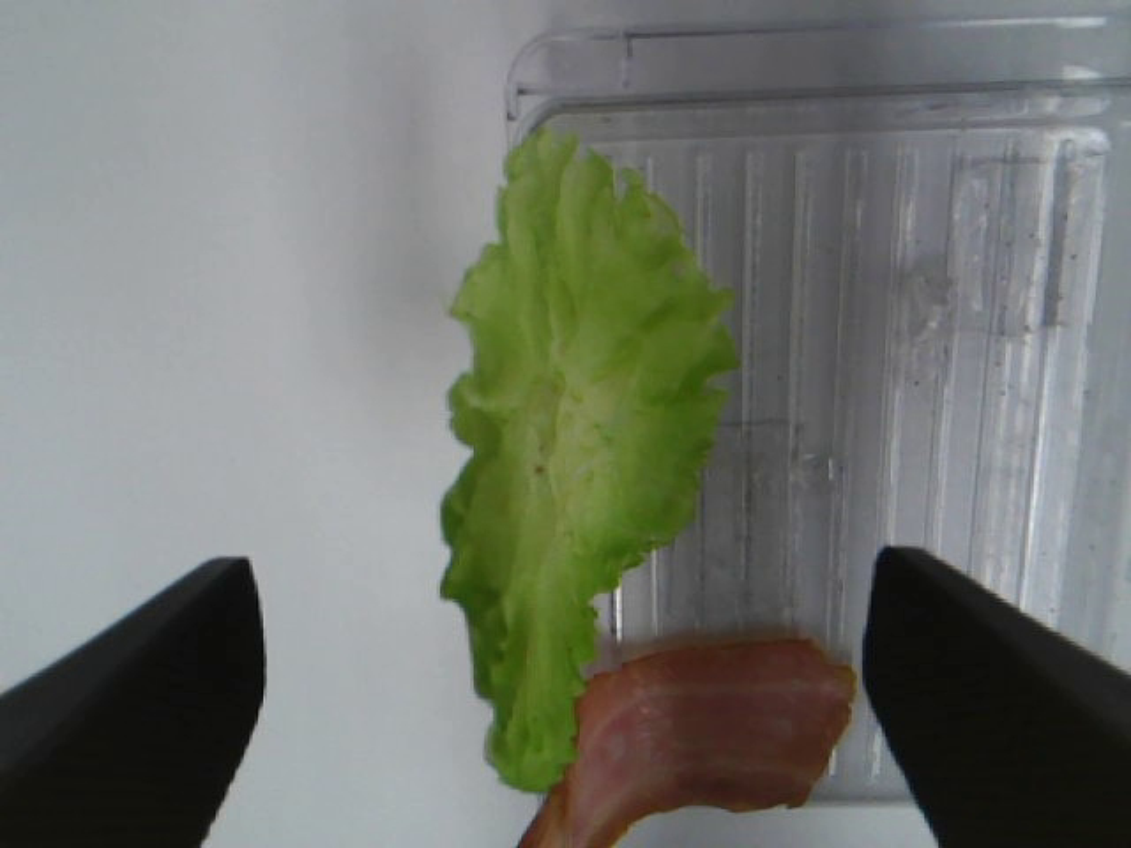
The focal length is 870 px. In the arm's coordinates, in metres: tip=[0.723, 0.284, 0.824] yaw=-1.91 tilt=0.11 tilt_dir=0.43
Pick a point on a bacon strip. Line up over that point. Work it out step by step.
Bacon strip: pixel (720, 725)
Going straight down, the gripper lands at: (576, 472)
Gap right in the image ≈ 0.037 m
Gap up in the image ≈ -0.080 m
Image right, in the arm's axes = (cos(yaw), sin(yaw)) = (cos(-1.91), sin(-1.91)) = (-0.333, -0.943)
Image up, in the arm's axes = (-sin(yaw), cos(yaw)) = (0.943, -0.333)
Move = gap right × image right + gap up × image up = 0.037 × (-0.333, -0.943) + (-0.080) × (0.943, -0.333) = (-0.088, -0.008) m
Goal = tip + move = (0.723, 0.284) + (-0.088, -0.008) = (0.635, 0.276) m
Distance to move = √((-0.088)² + (-0.008)²) = 0.088 m
Already lined up (within 0.02 m)? 0.088 ≥ 0.02, so no
